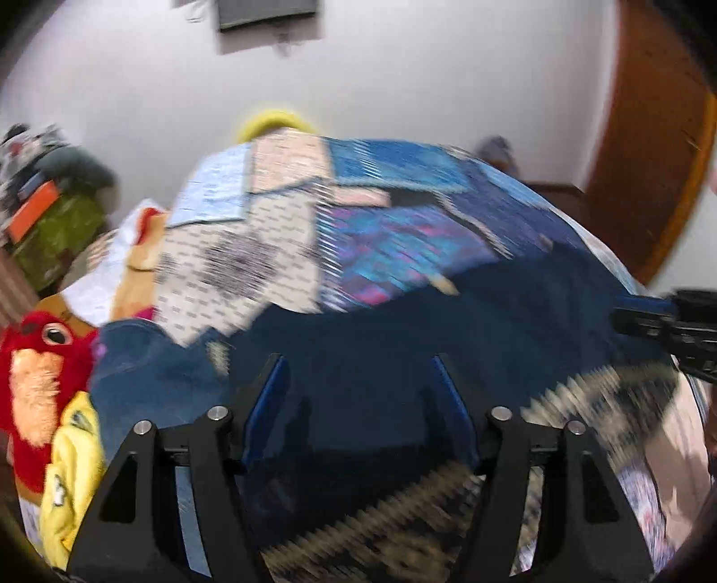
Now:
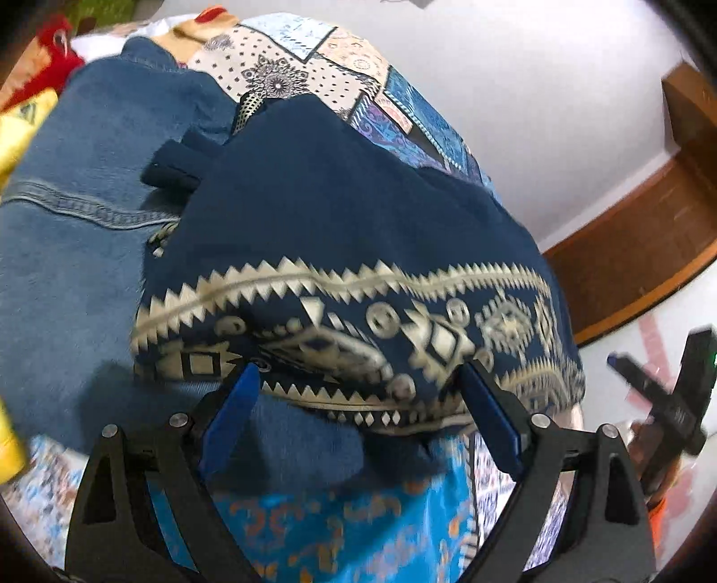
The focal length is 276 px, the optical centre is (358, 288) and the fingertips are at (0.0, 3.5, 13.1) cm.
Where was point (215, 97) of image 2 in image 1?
[190, 360]
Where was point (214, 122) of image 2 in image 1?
[204, 378]
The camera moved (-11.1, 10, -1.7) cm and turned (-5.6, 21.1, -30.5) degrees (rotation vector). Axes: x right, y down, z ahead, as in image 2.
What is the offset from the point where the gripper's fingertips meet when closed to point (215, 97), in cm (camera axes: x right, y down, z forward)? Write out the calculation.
Same point in image 1: (190, 360)
Lens distortion: significant, but it mostly cancels in the depth
With the camera's turn undone = (190, 360) rotated by (5.6, -21.1, 30.5) degrees = (-9, 189)
Disparity in x = -9 - 215 = -224 px
Pixels from centre = -9 - 358 = -367 px
Depth = (focal length * move right - pixels from centre * move ahead) / disparity = (276 * (-11.1) - (-367) * (-1.7)) / (-224) = (-3063.6 - 623.9) / (-224) = -3687.5 / (-224) = 16.5 cm
Right of the camera: about -12.0 cm
Down from the camera: about -16.0 cm
From the fingertips = (right, down, depth) - fingertips = (-12.0, -16.0, 16.5) - (0.0, 3.5, 13.1) = (-12.0, -19.5, 3.4) cm
Between the fingers? no
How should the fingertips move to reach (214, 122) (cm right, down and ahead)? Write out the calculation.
Same point in image 1: (204, 378)
Lens distortion: significant, but it mostly cancels in the depth
With the camera's turn undone = (204, 378) rotated by (5.6, -21.1, 30.5) degrees = (3, 222)
Disparity in x = 3 - 214 = -211 px
Pixels from centre = 3 - 358 = -355 px
Depth = (focal length * move right - pixels from centre * move ahead) / disparity = (276 * (-11.1) - (-355) * (-1.7)) / (-211) = (-3063.6 - 603.5) / (-211) = -3667.1 / (-211) = 17.4 cm
Right of the camera: about -11.9 cm
Down from the camera: about -13.7 cm
From the fingertips = (right, down, depth) - fingertips = (-11.9, -13.7, 17.4) - (0.0, 3.5, 13.1) = (-11.9, -17.2, 4.3) cm
Between the fingers? no
